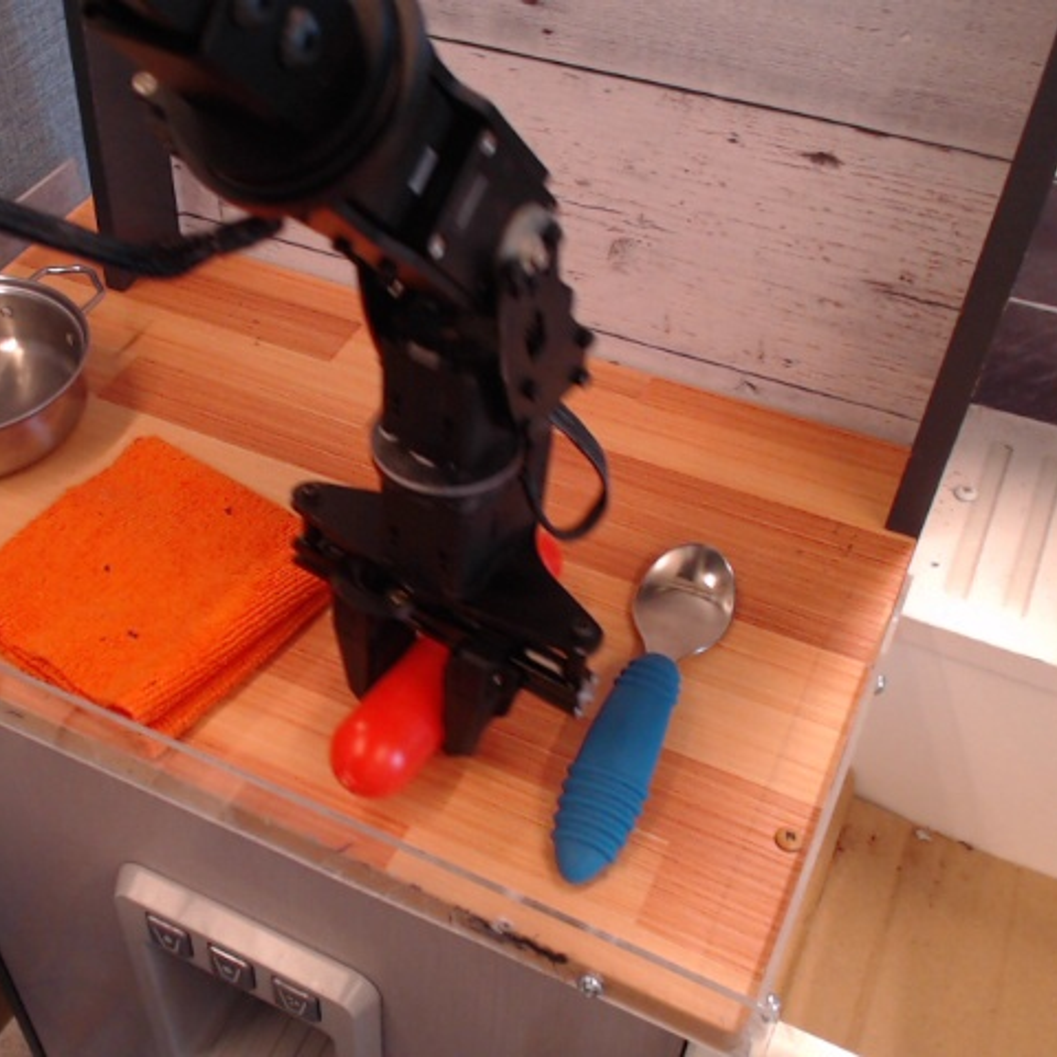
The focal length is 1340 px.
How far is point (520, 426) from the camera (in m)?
0.33
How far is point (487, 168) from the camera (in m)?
0.27
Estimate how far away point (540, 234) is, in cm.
29.5
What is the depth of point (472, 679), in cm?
37.8
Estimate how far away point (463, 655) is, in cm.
37.7
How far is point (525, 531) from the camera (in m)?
0.39
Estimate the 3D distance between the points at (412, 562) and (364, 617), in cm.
3.5
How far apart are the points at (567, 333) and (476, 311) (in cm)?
4.3
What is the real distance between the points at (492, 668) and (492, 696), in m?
0.01
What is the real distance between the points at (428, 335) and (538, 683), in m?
0.11
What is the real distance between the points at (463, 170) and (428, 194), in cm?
0.8
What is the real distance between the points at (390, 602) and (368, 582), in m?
0.009
